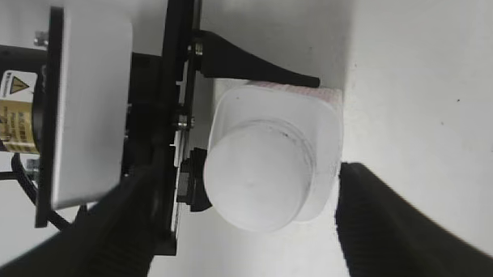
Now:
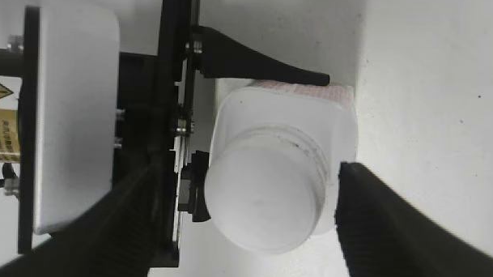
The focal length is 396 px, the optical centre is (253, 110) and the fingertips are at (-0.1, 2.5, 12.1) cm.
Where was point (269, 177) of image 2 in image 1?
[261, 162]
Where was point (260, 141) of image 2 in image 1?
[254, 130]
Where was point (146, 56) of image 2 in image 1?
[151, 56]
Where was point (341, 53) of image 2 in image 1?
[331, 57]
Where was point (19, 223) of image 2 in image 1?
[38, 199]
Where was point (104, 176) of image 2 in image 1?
[116, 157]
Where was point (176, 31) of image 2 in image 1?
[179, 34]
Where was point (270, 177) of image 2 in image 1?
[263, 162]
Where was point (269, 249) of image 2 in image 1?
[261, 228]
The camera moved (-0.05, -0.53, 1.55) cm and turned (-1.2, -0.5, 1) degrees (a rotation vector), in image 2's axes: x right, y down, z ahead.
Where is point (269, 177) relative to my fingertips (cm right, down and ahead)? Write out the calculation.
Same point in image 1: (261, 162)
Lens distortion: small
With the camera's turn undone = (261, 162) rotated by (1.2, 0.5, -1) degrees = (265, 153)
Parallax in y = 153 − 177 = -24 px
Pixels from centre = 153 − 110 = 43 px
Depth = (focal length × move down − pixels from centre × move ahead) / parallax = (396 × (-0.53) − 43 × 1.55) / (-24) = (-209.88 − 66.65) / (-24) = -276.53 / (-24) = 11.5 cm
Right of the camera = (x − centre x) × depth / focal length = (269 − 253) × 11.5 / 396 = 0.5 cm
Down from the camera = (y − centre y) × depth / focal length = (177 − 110) × 11.5 / 396 = 1.9 cm
From the fingertips = (right, down, depth) − fingertips = (0.5, 1.9, 11.5) − (-0.1, 2.5, 12.1) = (0.6, -0.6, -0.6) cm
Between the fingers? yes
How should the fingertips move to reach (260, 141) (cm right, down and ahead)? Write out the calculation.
Same point in image 1: (254, 130)
Lens distortion: small
With the camera's turn undone = (254, 130) rotated by (1.2, 0.5, -1) degrees = (258, 122)
Parallax in y = 122 − 141 = -19 px
Pixels from centre = 122 − 110 = 12 px
Depth = (focal length × move down − pixels from centre × move ahead) / parallax = (396 × (-0.53) − 12 × 1.55) / (-19) = (-209.88 − 18.6) / (-19) = -228.48 / (-19) = 12.0 cm
Right of the camera = (x − centre x) × depth / focal length = (260 − 253) × 12.0 / 396 = 0.2 cm
Down from the camera = (y − centre y) × depth / focal length = (141 − 110) × 12.0 / 396 = 0.9 cm
From the fingertips = (right, down, depth) − fingertips = (0.2, 0.9, 12.0) − (-0.1, 2.5, 12.1) = (0.3, -1.6, -0.1) cm
Between the fingers? maybe
